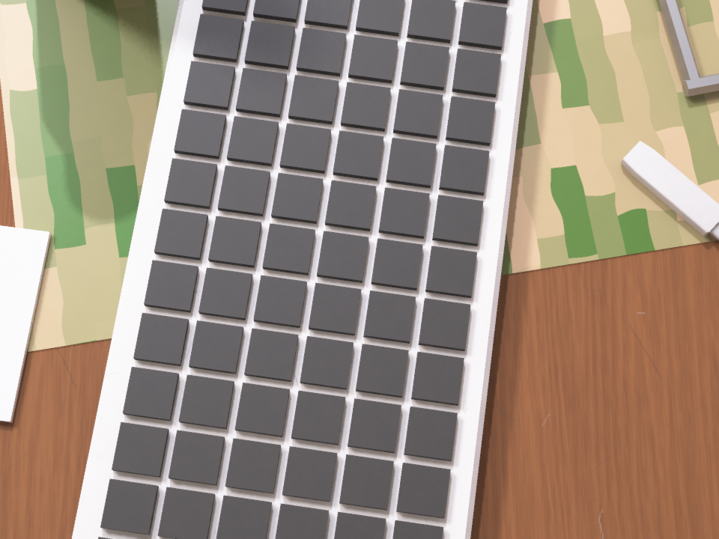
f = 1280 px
Operator: Give the depth of point [42, 40] relative to the camera. In inches, please. Leave out the unit.
Robot: 19.1
Operator: Please report the distance between the lens and point [138, 418]. In inches, please. Leave out the unit.
Robot: 17.0
Operator: How far away does point [207, 16] sit from the point where this was shot? In inches, please. Leave out the unit.
Robot: 18.5
Operator: How far is it from point [302, 20] over to point [382, 381]? In inches, please. Leave out the unit.
Robot: 5.5
Operator: Could you estimate how far point [153, 492] is from the camera? In inches, please. Leave out the unit.
Robot: 16.6
Operator: What's the length of the vector from point [138, 418] to point [207, 16]? In inches, please. Leave out the unit.
Robot: 5.9
Operator: What depth would a depth sensor at the camera report for point [302, 20]? In inches, please. Leave out the unit.
Robot: 18.6
Operator: Estimate the distance from the camera to point [529, 346]. In inches, please. Leave out the unit.
Robot: 17.9
